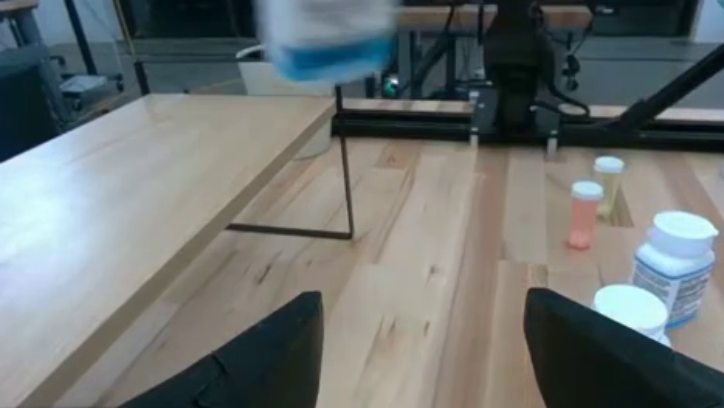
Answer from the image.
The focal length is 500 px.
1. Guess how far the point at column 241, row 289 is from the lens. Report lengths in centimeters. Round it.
46 cm
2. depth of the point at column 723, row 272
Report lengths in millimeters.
433 mm
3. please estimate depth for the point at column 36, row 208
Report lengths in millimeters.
293 mm
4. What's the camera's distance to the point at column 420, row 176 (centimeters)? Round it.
65 cm
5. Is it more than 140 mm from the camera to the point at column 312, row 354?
no
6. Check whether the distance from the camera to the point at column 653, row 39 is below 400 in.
yes
